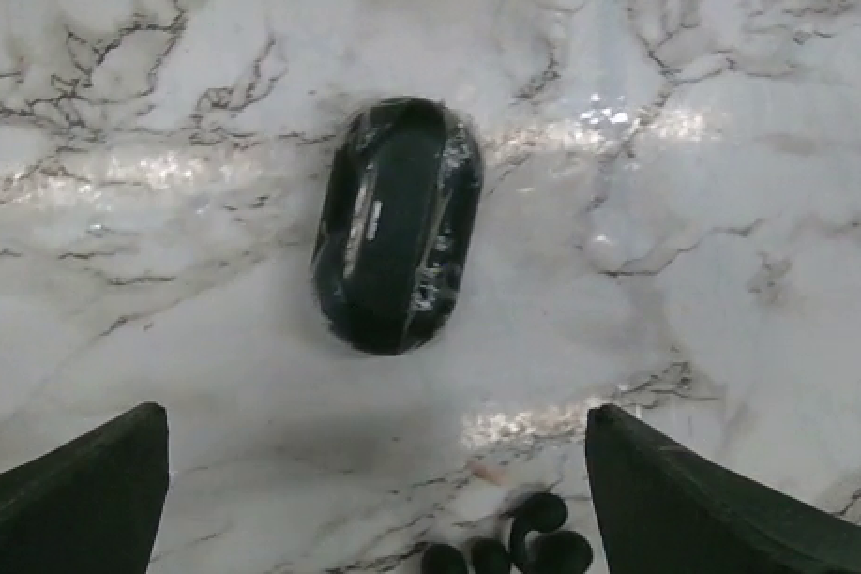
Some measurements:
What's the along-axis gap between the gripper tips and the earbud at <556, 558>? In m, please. 0.005
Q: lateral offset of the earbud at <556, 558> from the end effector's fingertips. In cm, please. 4.9 to the right
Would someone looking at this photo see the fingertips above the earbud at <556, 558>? yes
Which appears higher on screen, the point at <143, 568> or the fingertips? the fingertips
